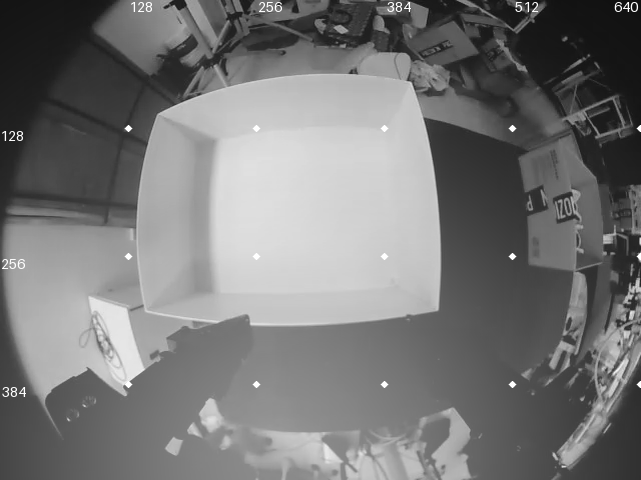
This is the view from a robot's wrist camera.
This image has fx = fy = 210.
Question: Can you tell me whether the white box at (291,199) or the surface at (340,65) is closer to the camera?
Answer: The white box at (291,199)

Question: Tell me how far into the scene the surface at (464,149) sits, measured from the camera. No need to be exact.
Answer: 348mm

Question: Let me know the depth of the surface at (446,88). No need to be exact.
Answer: 1033mm

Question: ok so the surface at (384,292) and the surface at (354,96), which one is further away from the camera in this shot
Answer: The surface at (384,292)

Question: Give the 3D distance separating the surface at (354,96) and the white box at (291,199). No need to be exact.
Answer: 192mm

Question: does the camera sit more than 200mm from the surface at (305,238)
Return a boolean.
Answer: True

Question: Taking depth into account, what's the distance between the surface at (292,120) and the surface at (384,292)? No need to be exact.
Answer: 319mm

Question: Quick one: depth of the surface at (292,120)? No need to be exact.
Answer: 309mm

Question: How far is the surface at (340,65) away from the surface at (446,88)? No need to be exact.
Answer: 783mm

